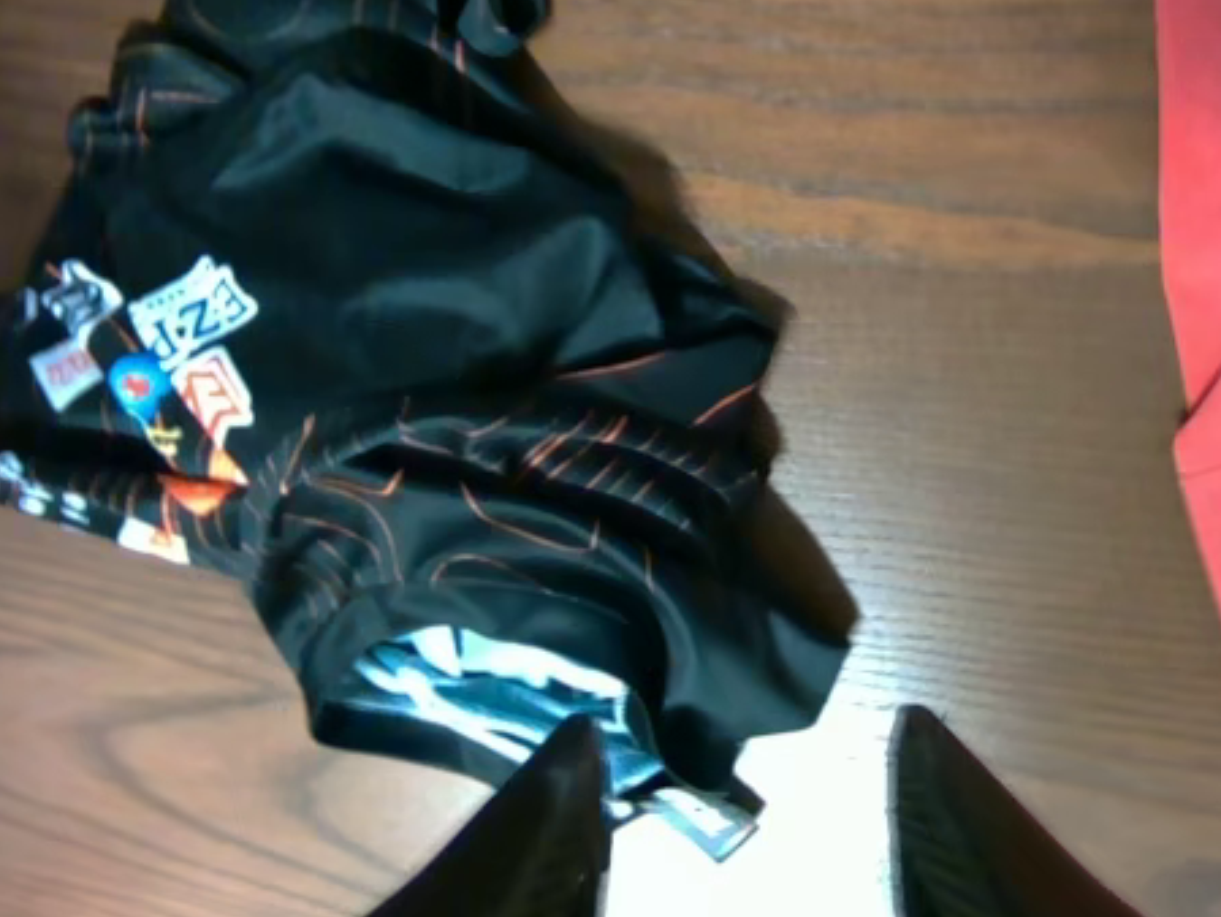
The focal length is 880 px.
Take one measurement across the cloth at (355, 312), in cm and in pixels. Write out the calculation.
Actual size ≈ 27.6 cm
Edge pixels: (71, 130), (763, 572)
Size in the image = √((763 − 71)² + (572 − 130)²) = 821 px
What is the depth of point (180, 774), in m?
0.363
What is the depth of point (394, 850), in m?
0.348
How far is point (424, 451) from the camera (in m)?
0.250
